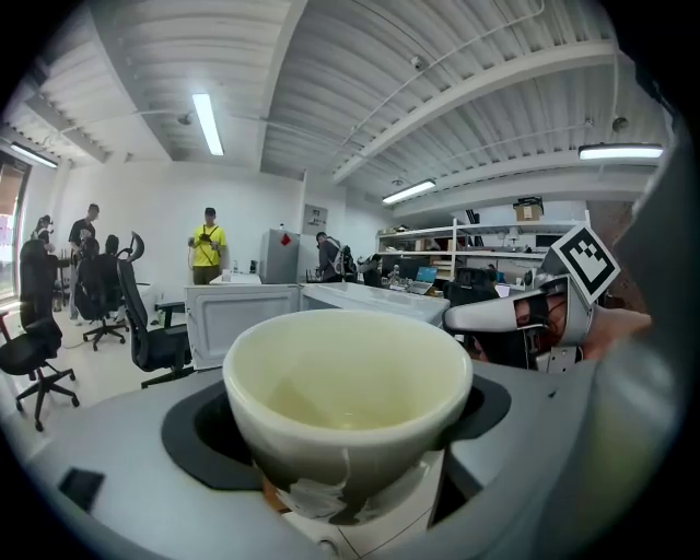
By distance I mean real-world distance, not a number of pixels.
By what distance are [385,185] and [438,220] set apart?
1.782m

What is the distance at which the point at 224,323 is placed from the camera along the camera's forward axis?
40.6cm

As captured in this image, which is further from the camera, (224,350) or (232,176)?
(232,176)

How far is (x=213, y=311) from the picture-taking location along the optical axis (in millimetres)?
383

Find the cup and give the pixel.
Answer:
[349, 383]

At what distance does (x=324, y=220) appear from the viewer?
3.138 meters

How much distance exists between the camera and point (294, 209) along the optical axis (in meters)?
3.011

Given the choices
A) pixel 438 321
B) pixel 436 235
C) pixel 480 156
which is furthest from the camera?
pixel 436 235

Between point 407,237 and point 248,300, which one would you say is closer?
point 248,300

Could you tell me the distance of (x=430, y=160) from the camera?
2.226m

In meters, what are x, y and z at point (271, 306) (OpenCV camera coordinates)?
(-0.248, 0.093, 0.503)

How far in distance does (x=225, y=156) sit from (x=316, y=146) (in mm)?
1620

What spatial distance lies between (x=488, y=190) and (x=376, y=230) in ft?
8.631

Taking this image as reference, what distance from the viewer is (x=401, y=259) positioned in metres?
2.932

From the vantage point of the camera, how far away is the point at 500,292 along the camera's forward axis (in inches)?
64.05

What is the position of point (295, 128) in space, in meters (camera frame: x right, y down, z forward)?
(-0.705, -2.011, 1.706)

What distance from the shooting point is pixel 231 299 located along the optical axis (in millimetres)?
416

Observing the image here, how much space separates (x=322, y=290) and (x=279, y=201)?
3018mm
